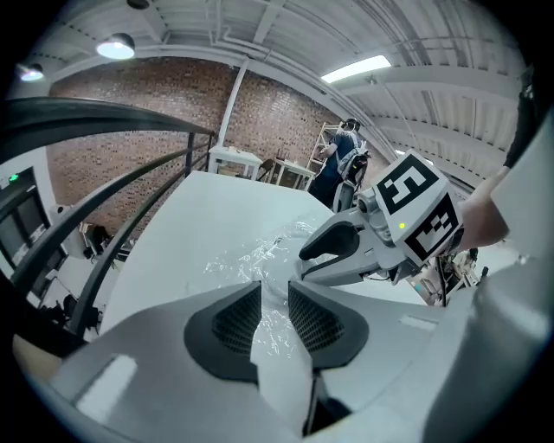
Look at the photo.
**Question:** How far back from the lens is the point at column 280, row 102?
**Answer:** 81.6 in

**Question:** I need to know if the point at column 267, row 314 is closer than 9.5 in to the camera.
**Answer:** yep

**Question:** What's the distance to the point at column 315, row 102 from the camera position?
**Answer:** 86.5 in

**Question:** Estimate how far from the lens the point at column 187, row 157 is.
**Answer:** 39.8 in

